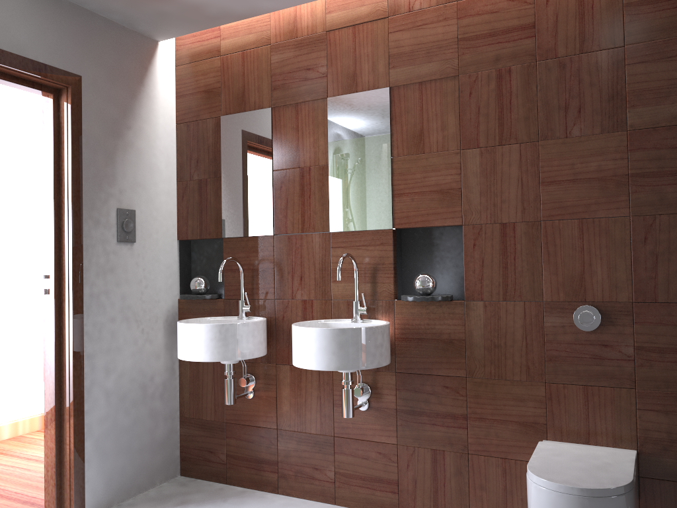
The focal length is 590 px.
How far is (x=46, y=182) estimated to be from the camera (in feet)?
8.65

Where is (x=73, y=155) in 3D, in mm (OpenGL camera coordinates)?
(-1186, 439, -2619)

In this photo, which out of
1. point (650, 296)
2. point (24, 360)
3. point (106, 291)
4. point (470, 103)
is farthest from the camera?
point (24, 360)

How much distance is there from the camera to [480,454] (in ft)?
7.93

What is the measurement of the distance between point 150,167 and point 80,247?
1.99 ft

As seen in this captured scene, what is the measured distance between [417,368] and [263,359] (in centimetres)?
81

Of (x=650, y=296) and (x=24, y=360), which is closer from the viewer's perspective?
(x=650, y=296)

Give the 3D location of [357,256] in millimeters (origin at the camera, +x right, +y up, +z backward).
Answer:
(86, -11, -2690)

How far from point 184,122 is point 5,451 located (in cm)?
235

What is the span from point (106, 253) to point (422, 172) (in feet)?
4.99

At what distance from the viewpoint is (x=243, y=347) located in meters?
2.62

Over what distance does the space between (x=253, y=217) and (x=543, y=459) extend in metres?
1.72

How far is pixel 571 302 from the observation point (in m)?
2.26

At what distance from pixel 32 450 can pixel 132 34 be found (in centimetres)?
259

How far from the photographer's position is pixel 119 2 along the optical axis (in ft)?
8.73

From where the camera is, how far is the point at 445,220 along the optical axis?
250 cm

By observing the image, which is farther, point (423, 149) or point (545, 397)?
point (423, 149)

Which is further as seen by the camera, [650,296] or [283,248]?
[283,248]

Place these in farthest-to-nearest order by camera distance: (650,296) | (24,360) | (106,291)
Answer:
1. (24,360)
2. (106,291)
3. (650,296)

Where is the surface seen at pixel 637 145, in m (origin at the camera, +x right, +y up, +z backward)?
(1.10, 0.40, -2.16)

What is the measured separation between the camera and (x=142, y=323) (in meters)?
2.95

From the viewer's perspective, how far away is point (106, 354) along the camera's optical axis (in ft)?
9.02

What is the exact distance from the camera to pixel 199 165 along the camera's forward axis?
313cm
